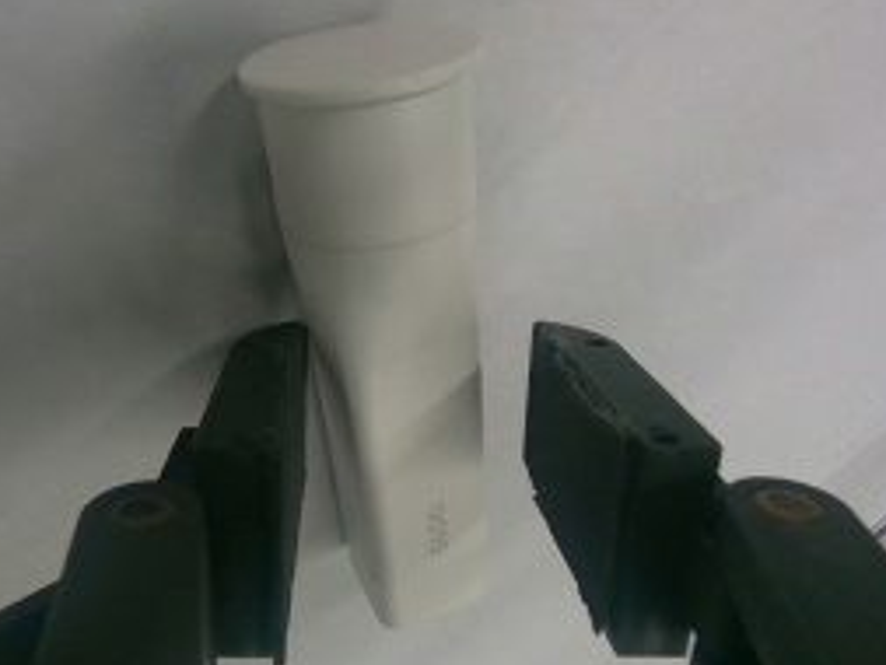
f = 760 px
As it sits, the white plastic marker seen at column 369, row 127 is 21 millimeters tall.
